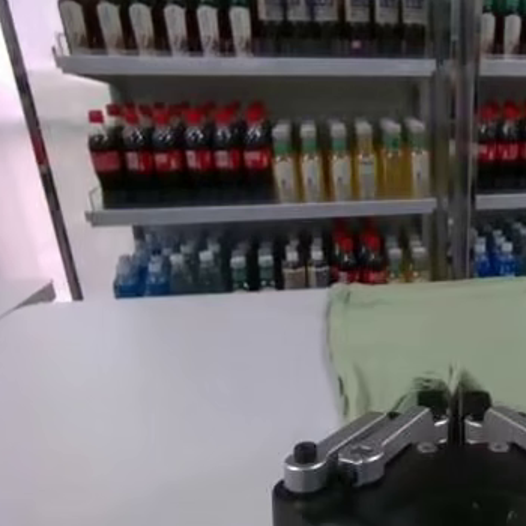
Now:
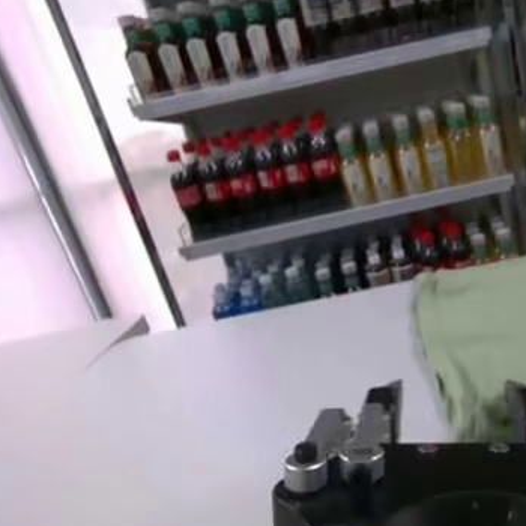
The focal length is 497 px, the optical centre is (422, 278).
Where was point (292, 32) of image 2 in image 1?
[244, 21]
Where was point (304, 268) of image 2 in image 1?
[219, 253]
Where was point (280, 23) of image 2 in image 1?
[233, 10]
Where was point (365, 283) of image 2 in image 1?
[280, 278]
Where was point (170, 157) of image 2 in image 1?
[92, 117]
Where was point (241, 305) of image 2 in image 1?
[146, 282]
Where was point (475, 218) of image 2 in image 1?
[395, 233]
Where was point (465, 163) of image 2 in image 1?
[393, 180]
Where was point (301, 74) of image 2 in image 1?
[246, 64]
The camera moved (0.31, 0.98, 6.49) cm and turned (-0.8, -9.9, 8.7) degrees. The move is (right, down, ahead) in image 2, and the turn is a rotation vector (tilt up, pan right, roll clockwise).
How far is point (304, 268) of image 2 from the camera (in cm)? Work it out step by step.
In image 1: (219, 253)
Lens distortion: small
With the camera's turn undone = (219, 253) rotated by (0.8, 9.9, -8.7) degrees = (311, 271)
Disparity in x = 311 - 304 = 7 px, too small to triangulate
Estimated depth ≈ 142.3 cm
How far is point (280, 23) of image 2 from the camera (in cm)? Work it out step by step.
In image 1: (233, 10)
Lens distortion: small
With the camera's turn undone = (233, 10) rotated by (0.8, 9.9, -8.7) degrees = (289, 40)
Disparity in y = 40 - 23 = 17 px
Pixels from centre = 40 - 278 = -238 px
Depth = (focal length * move down - pixels from centre * move ahead) / disparity = (497 * 0.98 - (-238) * 6.49) / 17 = (487.06 - (-1544.62)) / 17 = 2031.68 / 17 = 119.5 cm
